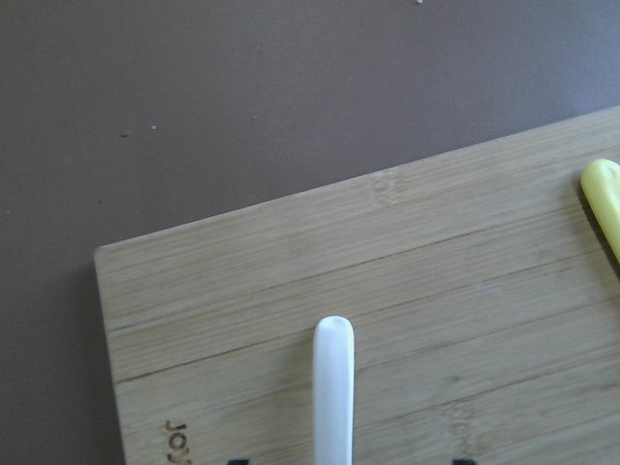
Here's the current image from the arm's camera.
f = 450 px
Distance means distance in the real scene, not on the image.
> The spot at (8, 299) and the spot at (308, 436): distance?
It comes to 16.4 centimeters.
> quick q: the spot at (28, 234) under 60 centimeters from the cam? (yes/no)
yes
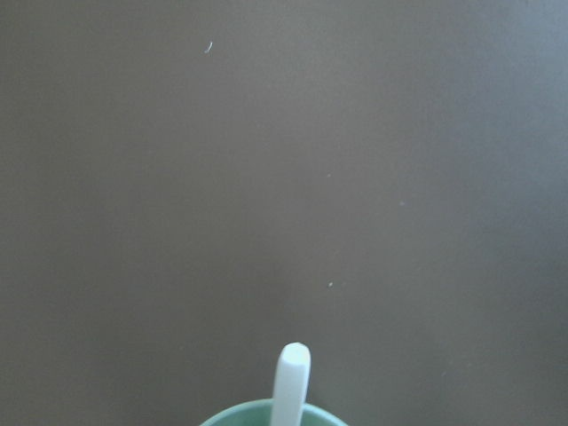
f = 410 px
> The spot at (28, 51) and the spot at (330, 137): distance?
It comes to 26.6 centimeters.
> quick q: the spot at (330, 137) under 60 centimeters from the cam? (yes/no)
yes
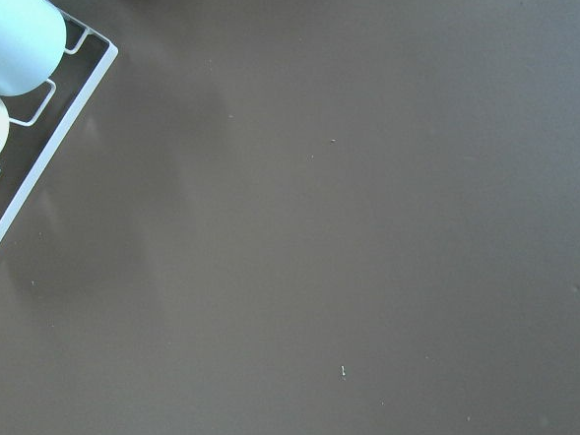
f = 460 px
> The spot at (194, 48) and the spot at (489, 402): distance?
It comes to 37.9 centimeters.
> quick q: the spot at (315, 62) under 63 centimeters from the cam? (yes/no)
yes
